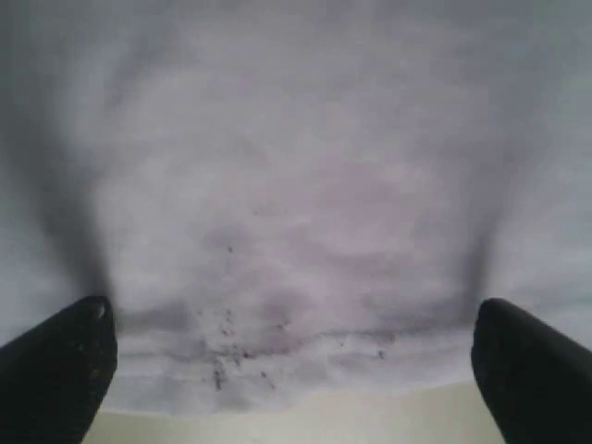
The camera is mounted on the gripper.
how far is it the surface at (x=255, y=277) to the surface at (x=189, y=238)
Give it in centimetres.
2.1 cm
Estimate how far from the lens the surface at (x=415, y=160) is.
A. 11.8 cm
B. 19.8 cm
A
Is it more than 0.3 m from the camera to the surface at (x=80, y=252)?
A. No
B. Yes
A
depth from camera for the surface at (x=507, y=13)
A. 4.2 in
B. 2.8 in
A
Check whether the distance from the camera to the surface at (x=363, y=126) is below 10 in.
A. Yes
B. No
A
